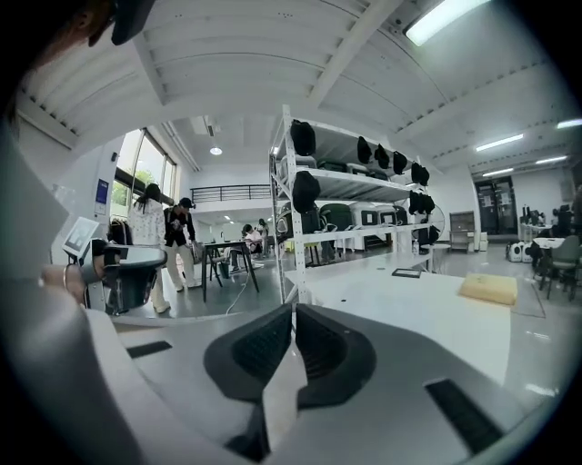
Question: Compute the depth of the point at x=293, y=138 in camera coordinates. Give it in metres.
Answer: 0.76 m

Question: For my depth test, please say which of the point at x=406, y=138 and the shelving rack is the farther object.
Answer: The point at x=406, y=138

Question: From the camera, how far is the point at x=189, y=168, in metres?
Answer: 5.29 m

